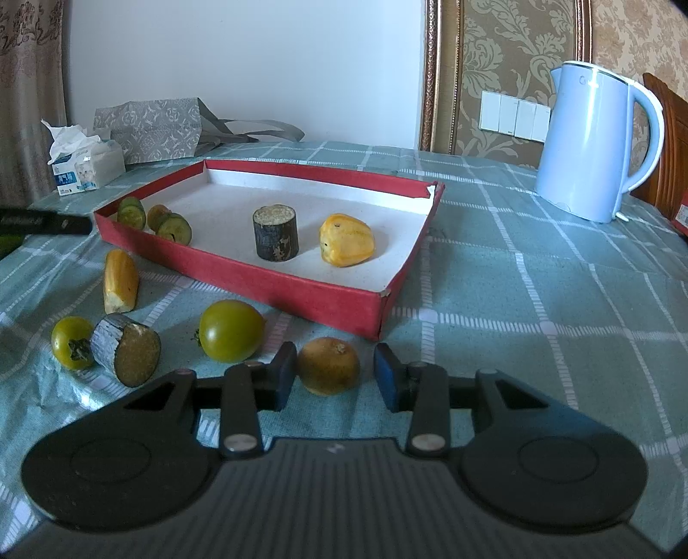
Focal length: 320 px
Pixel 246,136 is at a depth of sixty-three centimetres.
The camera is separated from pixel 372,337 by eighteen centimetres.
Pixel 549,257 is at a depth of twenty-seven centimetres.
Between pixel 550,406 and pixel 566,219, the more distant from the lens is pixel 566,219.
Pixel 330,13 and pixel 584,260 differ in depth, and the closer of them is pixel 584,260.
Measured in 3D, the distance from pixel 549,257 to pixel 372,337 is twenty-two centimetres.
